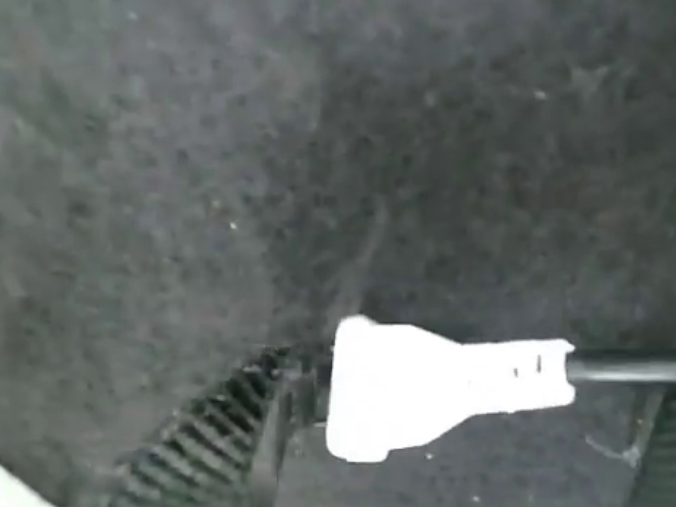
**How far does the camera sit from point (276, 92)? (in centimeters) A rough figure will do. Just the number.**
10

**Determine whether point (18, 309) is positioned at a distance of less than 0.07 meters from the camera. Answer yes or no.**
no

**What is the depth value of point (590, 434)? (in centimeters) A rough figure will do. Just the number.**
13

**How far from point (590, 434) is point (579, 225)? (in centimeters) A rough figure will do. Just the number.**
5

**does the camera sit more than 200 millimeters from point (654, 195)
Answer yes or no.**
no

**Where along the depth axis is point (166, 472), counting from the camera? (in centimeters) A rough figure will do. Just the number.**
9

